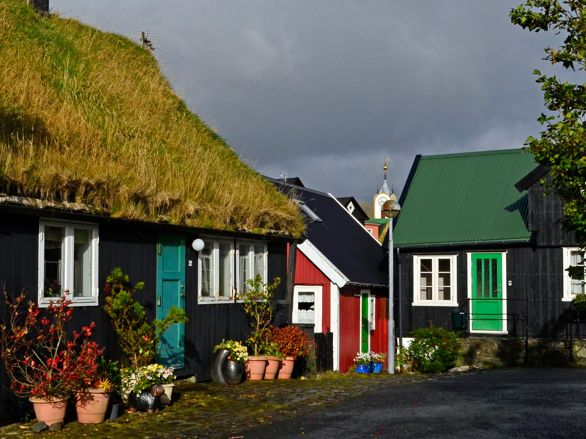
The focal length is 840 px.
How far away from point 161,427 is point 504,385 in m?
8.56

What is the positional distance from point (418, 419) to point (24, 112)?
8.43 metres

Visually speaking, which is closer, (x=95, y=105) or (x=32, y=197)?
(x=32, y=197)

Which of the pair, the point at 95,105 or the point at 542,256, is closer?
the point at 95,105

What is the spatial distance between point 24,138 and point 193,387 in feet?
17.8

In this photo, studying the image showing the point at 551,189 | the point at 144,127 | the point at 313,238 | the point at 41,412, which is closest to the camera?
the point at 551,189

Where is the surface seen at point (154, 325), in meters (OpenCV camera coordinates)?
(-2.32, 1.77, 13.85)

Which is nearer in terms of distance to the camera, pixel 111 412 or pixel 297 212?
pixel 111 412

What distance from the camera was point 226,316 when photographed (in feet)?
56.0

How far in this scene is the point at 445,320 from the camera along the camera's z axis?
26.8 metres

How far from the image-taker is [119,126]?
17.0 m

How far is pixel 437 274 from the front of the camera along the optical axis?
2738 cm

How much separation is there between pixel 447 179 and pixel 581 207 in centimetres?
2289

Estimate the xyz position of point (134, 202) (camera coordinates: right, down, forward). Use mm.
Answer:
(-2673, -281, 13895)

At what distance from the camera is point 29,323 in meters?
11.6

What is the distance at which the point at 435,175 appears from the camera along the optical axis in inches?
1194

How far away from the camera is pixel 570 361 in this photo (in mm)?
24732

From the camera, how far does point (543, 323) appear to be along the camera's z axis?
25.6m

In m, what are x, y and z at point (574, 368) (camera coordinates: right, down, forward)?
(7.83, 4.16, 24.02)

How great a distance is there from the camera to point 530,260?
85.1 feet

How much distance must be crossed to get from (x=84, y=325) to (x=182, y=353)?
2920 mm

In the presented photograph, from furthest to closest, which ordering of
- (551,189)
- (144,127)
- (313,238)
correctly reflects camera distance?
(313,238) > (144,127) > (551,189)

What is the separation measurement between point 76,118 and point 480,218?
15769mm
